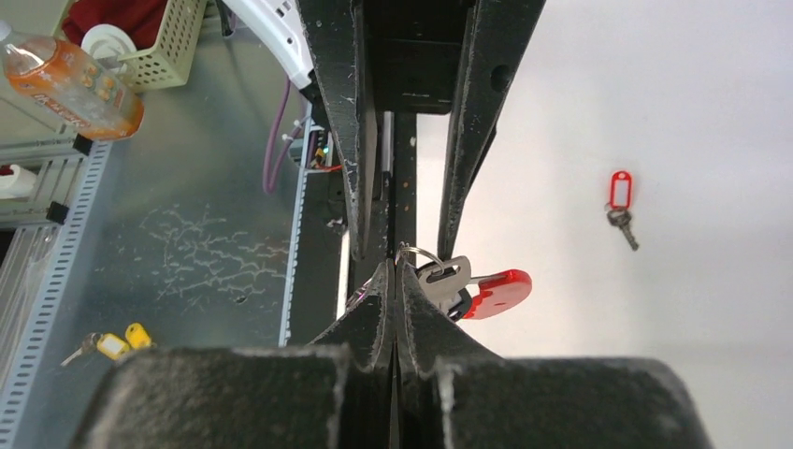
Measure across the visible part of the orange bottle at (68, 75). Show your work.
True size ≈ 9.4 cm
Endpoints: (47, 108), (84, 52)
Size in the image = √((84 - 47)² + (108 - 52)²) = 67 px
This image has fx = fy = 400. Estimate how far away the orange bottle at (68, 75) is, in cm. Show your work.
Distance from the camera = focal length × true size / size in the image = 400 × 9.4 / 67 = 56.1 cm
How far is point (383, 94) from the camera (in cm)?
19.2
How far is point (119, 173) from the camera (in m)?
0.62
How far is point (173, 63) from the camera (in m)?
0.64
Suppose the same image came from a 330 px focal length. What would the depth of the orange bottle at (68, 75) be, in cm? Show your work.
Distance from the camera = focal length × true size / size in the image = 330 × 9.4 / 67 = 46.3 cm
